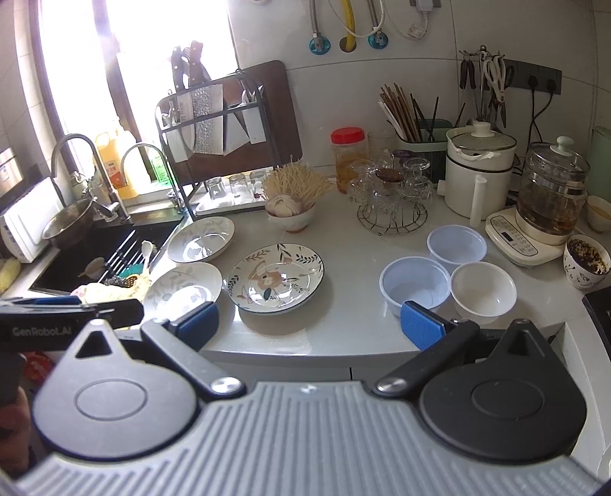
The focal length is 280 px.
The range from the camera to the surface at x=93, y=297 is 54.6 cm.
The surface at x=155, y=299 has a depth from the camera of 51.9 cm.
The direct distance between the surface at x=97, y=209 and the surface at x=323, y=113 works out to 85.4 cm.
The surface at x=97, y=209 sits 81.5 cm from the camera.
Comparing the surface at x=433, y=240 and the surface at x=326, y=60, the smaller distance from the camera belongs to the surface at x=433, y=240.
Going straight from the surface at x=433, y=240 to the surface at x=326, y=60 covers 53.9 cm.
